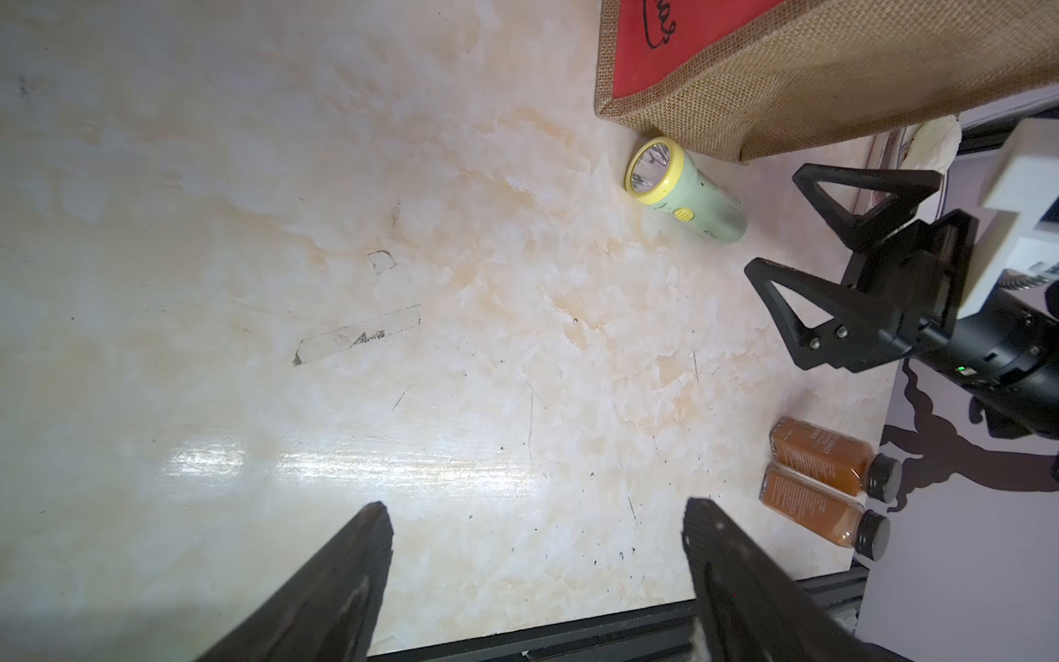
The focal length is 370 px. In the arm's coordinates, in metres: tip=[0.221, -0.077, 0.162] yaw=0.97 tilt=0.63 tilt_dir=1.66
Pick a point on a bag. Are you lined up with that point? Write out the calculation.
Bag: at (869, 70)
Going straight down, the gripper lands at: (412, 385)
Error right in the picture ≈ 0.240 m
Error up in the picture ≈ 0.174 m
Picture right, in the arm's axes = (cos(yaw), sin(yaw)) = (cos(0.97), sin(0.97)) = (0.565, 0.825)
Picture up, in the arm's axes = (-sin(yaw), cos(yaw)) = (-0.825, 0.565)
Move = error right * picture right + error up * picture up = 0.240 * (0.565, 0.825) + 0.174 * (-0.825, 0.565) = (-0.008, 0.296) m
Target = tip + move = (0.221, -0.077) + (-0.008, 0.296) = (0.213, 0.219) m
Length of the move = sqrt((-0.008)^2 + 0.296^2) = 0.296 m
Lined up (within 0.02 m)? 0.296 >= 0.02, so no
